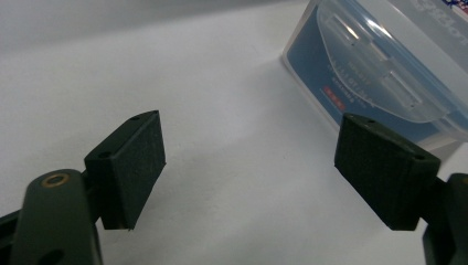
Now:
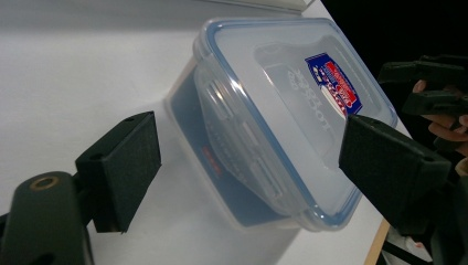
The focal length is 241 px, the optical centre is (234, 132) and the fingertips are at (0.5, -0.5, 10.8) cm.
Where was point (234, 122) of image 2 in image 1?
[361, 44]
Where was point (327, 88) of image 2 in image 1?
[459, 7]
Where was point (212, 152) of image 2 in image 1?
[335, 89]
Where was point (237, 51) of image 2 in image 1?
out of view
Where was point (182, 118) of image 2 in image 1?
[301, 66]
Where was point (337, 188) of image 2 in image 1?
out of view
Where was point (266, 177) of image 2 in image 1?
[400, 88]
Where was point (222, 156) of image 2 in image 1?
[347, 87]
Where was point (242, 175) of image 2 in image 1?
[370, 99]
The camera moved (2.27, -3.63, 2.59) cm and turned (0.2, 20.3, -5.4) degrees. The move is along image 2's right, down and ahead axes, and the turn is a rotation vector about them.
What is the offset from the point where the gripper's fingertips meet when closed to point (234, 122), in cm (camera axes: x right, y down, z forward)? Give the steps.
Match in image 1: (361, 44)
Lens distortion: small
With the camera's turn undone = (361, 44) rotated by (-0.2, -20.3, 5.4) degrees = (272, 62)
Disparity in y = 62 - 122 = -60 px
Pixels from centre = 62 - 132 = -70 px
Depth = (focal length · move down - pixels from centre · move ahead) / disparity = (241 · (-3.63) - (-70) · 2.59) / (-60) = (-874.83 - (-181.3)) / (-60) = -693.53 / (-60) = 11.6 cm
Right of the camera = (x - centre x) · depth / focal length = (234 - 234) · 11.6 / 241 = 0.0 cm
Down from the camera = (y - centre y) · depth / focal length = (122 - 132) · 11.6 / 241 = -0.5 cm
From the fingertips = (right, down, depth) - fingertips = (0.0, -0.5, 11.6) - (0.5, -0.5, 10.8) = (-0.5, 0.0, 0.8) cm
Between the fingers? maybe
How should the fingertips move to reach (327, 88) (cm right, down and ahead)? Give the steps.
Match in image 1: (459, 7)
Lens distortion: small
With the camera's turn undone = (459, 7) rotated by (-0.2, -20.3, 5.4) degrees = (343, 48)
Disparity in y = 48 - 88 = -40 px
Pixels from centre = 48 - 132 = -84 px
Depth = (focal length · move down - pixels from centre · move ahead) / disparity = (241 · (-3.63) - (-84) · 2.59) / (-40) = (-874.83 - (-217.56)) / (-40) = -657.27 / (-40) = 16.4 cm
Right of the camera = (x - centre x) · depth / focal length = (327 - 234) · 16.4 / 241 = 6.3 cm
Down from the camera = (y - centre y) · depth / focal length = (88 - 132) · 16.4 / 241 = -3.0 cm
From the fingertips = (right, down, depth) - fingertips = (6.3, -3.0, 16.4) - (0.5, -0.5, 10.8) = (5.8, -2.5, 5.6) cm
Between the fingers? no
